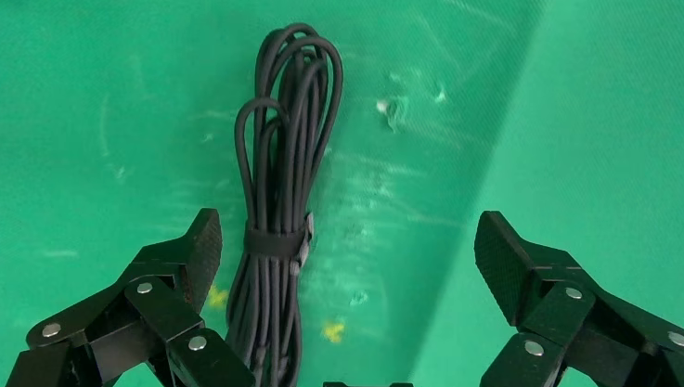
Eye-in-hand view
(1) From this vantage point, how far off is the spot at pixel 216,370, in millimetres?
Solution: ~78 millimetres
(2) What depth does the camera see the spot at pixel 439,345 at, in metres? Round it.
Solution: ~0.21 metres
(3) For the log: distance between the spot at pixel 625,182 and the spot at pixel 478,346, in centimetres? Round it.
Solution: ~11 centimetres
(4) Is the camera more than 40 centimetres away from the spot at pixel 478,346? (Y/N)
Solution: N
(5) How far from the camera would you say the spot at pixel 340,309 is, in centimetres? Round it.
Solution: ~20 centimetres
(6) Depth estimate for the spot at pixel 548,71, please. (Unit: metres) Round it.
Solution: ~0.18 metres
